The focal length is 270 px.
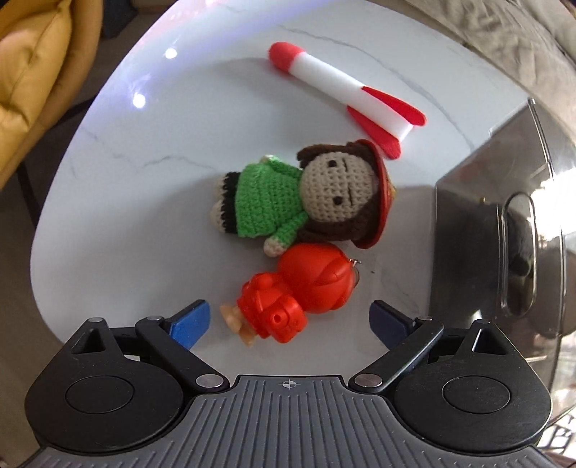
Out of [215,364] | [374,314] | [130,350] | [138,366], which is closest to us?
[138,366]

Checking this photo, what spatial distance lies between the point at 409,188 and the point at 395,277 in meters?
0.087

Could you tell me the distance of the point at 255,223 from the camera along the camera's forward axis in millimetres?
178

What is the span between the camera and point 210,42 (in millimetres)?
251

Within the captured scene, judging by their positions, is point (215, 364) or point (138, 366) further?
point (215, 364)

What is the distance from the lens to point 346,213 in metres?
0.167

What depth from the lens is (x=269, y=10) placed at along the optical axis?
10.83 inches

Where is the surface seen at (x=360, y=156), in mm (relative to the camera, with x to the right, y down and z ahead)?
(48, -54, 171)

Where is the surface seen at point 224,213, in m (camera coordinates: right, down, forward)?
(-0.045, -0.017, 0.184)

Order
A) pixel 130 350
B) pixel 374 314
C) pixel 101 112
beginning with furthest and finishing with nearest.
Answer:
1. pixel 101 112
2. pixel 374 314
3. pixel 130 350

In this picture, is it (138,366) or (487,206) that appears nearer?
(138,366)

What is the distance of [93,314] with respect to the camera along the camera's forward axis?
18.2 centimetres

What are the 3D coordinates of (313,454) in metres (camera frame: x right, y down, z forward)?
(0.005, 0.041, 0.039)

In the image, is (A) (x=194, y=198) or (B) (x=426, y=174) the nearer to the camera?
(A) (x=194, y=198)

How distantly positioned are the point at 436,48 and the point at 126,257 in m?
0.509

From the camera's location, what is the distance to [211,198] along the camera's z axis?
0.215m

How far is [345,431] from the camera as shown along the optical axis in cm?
4.5

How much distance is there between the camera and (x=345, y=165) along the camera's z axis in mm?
167

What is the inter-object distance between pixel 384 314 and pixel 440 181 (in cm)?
18.0

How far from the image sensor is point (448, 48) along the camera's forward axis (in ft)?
1.030

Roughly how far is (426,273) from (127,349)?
0.236 metres

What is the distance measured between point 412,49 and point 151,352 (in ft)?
1.458

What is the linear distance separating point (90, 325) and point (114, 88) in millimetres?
282
